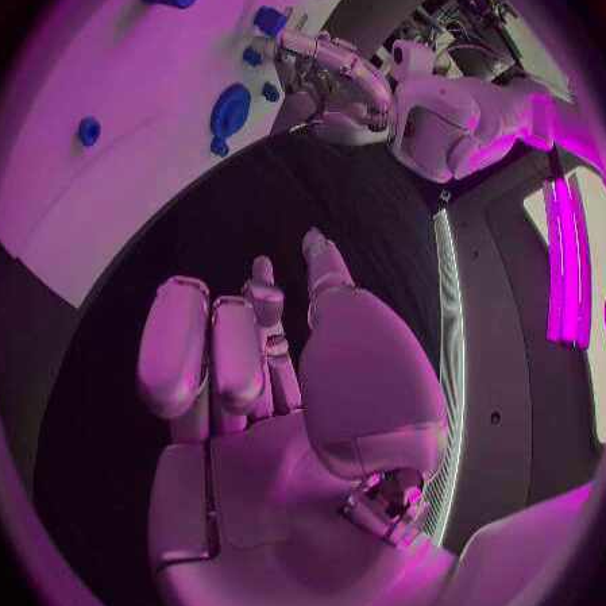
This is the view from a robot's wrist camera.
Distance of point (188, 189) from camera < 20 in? yep
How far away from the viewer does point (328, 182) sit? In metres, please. ~0.96 m
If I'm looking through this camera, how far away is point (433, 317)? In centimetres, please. ~136 cm
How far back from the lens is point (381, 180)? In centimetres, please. ~139 cm
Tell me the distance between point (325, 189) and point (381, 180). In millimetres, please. ~820 mm
